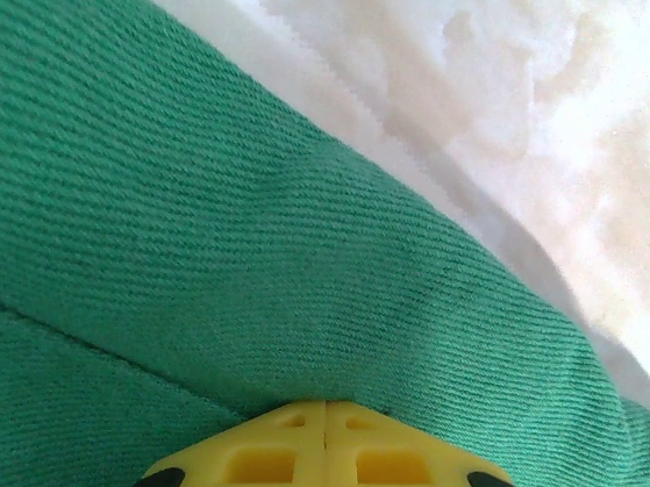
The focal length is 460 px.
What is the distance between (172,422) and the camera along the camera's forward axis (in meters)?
0.081

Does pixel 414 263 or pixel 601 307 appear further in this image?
pixel 601 307

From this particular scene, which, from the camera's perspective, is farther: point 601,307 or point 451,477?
point 601,307

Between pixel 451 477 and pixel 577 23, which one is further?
pixel 577 23

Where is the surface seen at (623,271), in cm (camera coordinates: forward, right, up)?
(11.7, 7.7, -0.7)

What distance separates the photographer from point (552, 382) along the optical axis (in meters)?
0.102

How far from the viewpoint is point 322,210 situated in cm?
7.9

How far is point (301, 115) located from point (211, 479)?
0.192 feet

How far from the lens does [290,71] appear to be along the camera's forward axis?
79 millimetres

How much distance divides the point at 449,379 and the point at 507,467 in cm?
3.2

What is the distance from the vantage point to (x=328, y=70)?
0.266ft

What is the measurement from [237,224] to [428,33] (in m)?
0.050

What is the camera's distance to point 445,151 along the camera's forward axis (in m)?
0.092

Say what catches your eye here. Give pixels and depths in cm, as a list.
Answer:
- green cloth (193,205): 7.3 cm

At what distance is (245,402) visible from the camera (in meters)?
0.084

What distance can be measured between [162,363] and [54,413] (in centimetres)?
1.9

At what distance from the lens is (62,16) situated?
0.063m

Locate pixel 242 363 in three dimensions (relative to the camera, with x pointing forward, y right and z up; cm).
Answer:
(8.0, -1.5, -2.1)
